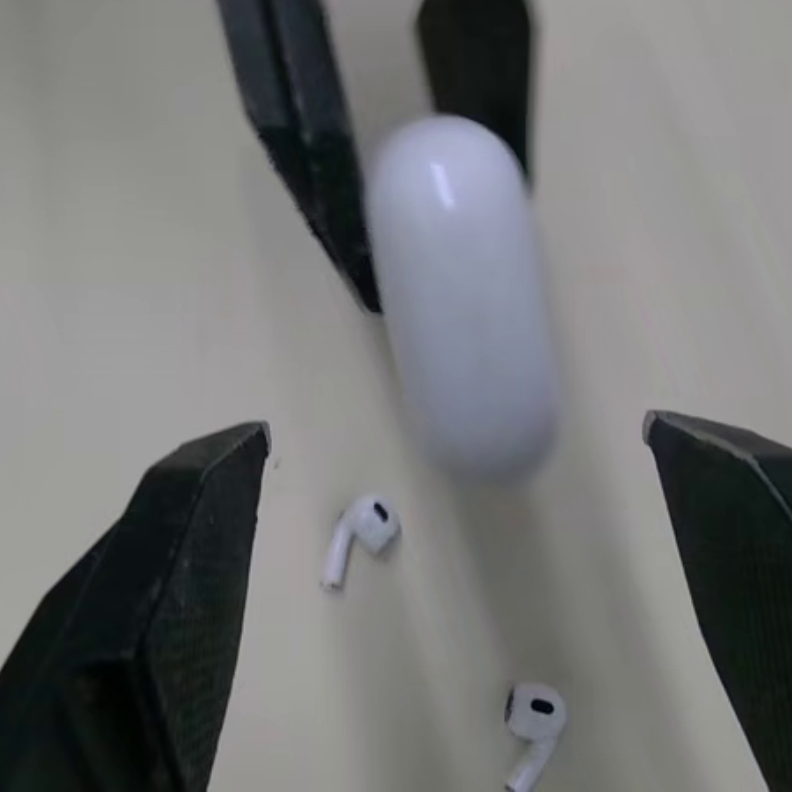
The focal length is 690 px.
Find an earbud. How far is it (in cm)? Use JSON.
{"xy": [369, 523], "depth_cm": 18.8}
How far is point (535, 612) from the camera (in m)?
0.19
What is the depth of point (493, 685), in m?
0.18
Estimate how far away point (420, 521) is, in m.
0.19
